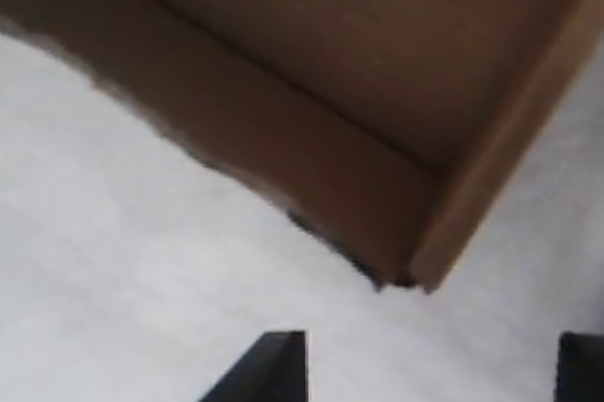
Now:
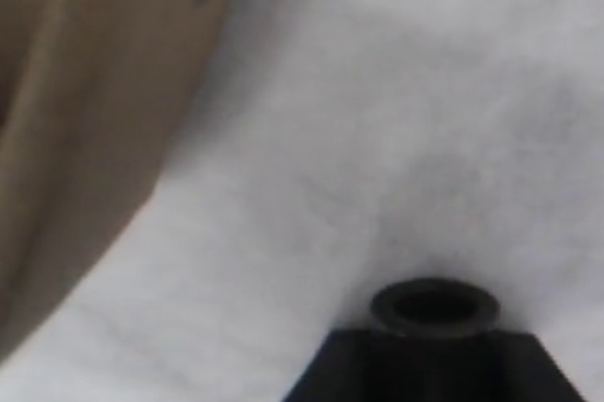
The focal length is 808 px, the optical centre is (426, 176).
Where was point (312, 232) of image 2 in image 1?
[578, 246]
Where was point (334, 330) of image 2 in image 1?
[584, 323]
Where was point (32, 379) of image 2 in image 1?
[357, 326]
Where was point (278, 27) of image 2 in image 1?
[578, 93]
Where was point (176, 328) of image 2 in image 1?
[465, 304]
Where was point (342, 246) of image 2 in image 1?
[599, 260]
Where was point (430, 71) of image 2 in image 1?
out of view
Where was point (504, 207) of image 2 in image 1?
out of view
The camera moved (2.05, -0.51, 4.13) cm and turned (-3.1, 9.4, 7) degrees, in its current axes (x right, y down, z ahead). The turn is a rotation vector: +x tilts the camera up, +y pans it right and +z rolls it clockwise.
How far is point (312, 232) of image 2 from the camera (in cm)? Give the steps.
Match in image 1: (578, 246)
Lens distortion: small
Corrected for the turn = (578, 246) rotated by (3.1, -9.4, -7) degrees = (448, 191)
Disparity in x = 448 − 312 = 136 px
Pixels from centre = 448 − 426 = 22 px
Depth = (focal length × move right − pixels from centre × move ahead) ÷ disparity = (808 × 2.05 − 22 × 4.13) ÷ 136 = (1656.4 − 90.86) ÷ 136 = 1565.54 ÷ 136 = 11.5 cm
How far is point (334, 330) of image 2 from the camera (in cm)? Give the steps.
Match in image 1: (584, 323)
Lens distortion: small
Corrected for the turn = (584, 323) rotated by (3.1, -9.4, -7) degrees = (463, 264)
Disparity in x = 463 − 334 = 129 px
Pixels from centre = 463 − 426 = 37 px
Depth = (focal length × move right − pixels from centre × move ahead) ÷ disparity = (808 × 2.05 − 37 × 4.13) ÷ 129 = (1656.4 − 152.81) ÷ 129 = 1503.59 ÷ 129 = 11.7 cm
